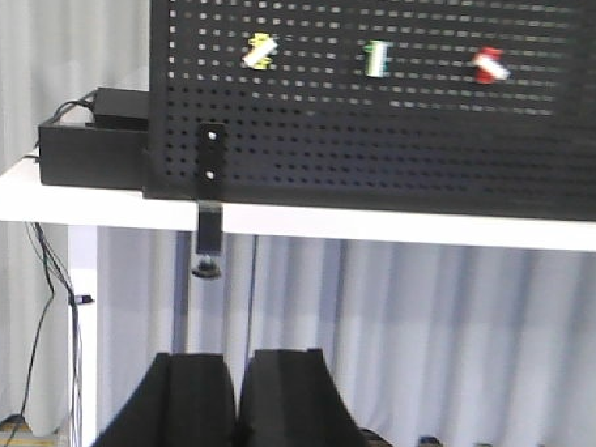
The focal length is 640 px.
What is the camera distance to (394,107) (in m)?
0.743

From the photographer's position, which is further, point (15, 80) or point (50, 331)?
point (50, 331)

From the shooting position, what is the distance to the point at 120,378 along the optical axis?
1570 mm

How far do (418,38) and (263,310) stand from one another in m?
0.923

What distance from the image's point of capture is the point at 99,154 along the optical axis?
74.6 centimetres

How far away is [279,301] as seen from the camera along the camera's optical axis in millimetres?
1552

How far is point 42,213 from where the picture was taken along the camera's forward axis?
0.701 meters

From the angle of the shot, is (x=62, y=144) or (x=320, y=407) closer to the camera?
(x=320, y=407)

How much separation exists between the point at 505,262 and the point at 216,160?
1.059 metres

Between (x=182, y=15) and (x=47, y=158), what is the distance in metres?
0.232

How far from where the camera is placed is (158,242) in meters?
1.461

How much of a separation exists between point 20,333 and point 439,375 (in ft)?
3.459

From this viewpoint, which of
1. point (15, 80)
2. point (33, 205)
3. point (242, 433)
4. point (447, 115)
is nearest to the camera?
point (242, 433)

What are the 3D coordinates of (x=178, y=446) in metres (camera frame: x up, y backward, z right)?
(-0.032, -0.092, -0.017)

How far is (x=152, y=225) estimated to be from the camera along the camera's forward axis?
0.718 meters

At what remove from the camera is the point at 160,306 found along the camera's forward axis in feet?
4.893

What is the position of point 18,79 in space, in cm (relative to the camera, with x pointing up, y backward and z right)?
(30.9, -133.4, -59.4)

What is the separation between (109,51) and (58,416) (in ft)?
2.965

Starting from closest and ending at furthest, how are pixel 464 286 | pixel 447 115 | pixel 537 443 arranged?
pixel 447 115 → pixel 464 286 → pixel 537 443

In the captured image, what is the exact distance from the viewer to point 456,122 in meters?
0.759

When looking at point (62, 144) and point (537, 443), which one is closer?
point (62, 144)

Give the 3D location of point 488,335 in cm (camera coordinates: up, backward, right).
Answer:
(-27.7, -164.8, 46.7)

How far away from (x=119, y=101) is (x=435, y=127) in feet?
1.221
